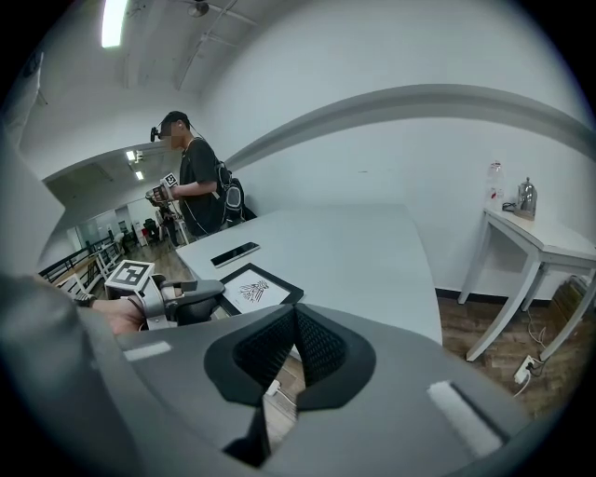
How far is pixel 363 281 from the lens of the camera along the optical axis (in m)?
0.256

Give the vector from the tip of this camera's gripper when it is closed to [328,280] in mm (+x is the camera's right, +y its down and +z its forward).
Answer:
(70, 36, 173)

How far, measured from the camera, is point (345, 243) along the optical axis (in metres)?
0.420

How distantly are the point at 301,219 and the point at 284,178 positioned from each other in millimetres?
776

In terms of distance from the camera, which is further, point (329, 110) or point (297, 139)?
point (297, 139)

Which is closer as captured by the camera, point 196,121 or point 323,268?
point 323,268

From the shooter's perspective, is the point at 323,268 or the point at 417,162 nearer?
the point at 323,268

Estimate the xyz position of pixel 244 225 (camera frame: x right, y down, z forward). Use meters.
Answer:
(-0.335, -0.075, 0.850)

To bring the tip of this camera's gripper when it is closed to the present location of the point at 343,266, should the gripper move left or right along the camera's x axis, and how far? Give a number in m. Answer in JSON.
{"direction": "right", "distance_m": 0.113}

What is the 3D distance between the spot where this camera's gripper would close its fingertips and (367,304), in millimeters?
168

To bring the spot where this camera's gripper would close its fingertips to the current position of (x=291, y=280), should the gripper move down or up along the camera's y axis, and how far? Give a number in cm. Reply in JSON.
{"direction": "down", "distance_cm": 4.0}

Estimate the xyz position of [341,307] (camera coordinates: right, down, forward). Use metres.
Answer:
(0.071, 0.115, 0.210)

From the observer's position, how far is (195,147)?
2.230ft

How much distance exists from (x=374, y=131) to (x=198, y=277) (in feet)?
3.951

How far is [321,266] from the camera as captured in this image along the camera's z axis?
32.9cm

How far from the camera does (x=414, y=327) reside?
14.4 centimetres

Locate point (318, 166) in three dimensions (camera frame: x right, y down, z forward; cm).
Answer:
(17.5, -59.1, 108.0)

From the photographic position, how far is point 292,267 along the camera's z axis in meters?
0.340

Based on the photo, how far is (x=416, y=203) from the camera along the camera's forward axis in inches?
29.46

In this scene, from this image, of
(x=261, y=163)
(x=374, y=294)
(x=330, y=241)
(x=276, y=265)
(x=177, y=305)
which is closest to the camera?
(x=177, y=305)

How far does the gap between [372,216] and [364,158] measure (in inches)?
19.85

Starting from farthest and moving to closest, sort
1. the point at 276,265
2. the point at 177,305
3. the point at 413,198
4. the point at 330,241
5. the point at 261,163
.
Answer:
the point at 261,163, the point at 413,198, the point at 330,241, the point at 276,265, the point at 177,305

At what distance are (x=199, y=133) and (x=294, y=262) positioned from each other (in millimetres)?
2822

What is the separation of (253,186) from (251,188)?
5.6cm

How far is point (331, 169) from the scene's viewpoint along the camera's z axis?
1.028 meters

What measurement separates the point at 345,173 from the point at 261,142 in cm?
93.9

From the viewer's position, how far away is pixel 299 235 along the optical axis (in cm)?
54.7
